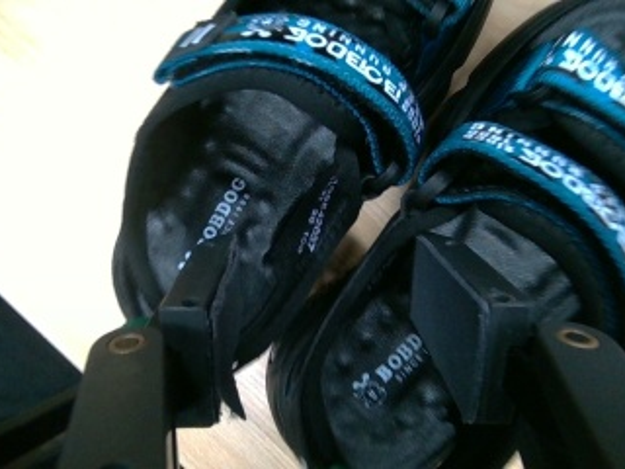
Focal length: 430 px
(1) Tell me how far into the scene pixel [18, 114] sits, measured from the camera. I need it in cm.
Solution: 18.1
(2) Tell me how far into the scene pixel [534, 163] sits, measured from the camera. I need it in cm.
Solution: 10.5
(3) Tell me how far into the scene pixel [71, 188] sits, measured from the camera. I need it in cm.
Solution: 18.0
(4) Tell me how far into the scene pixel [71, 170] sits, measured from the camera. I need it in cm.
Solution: 18.0
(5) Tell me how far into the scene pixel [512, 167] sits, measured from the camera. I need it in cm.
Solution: 10.8
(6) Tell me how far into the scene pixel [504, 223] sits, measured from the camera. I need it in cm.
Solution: 9.5
